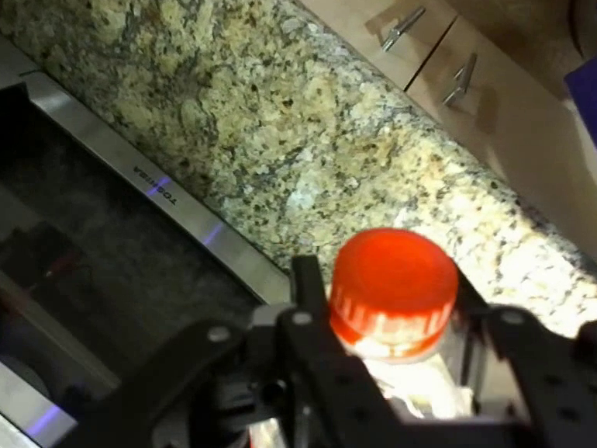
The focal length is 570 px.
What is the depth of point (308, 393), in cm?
9.7
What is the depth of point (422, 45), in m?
0.743
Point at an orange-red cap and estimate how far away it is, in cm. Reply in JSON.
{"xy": [392, 296], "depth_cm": 13.9}
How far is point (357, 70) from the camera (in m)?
0.449
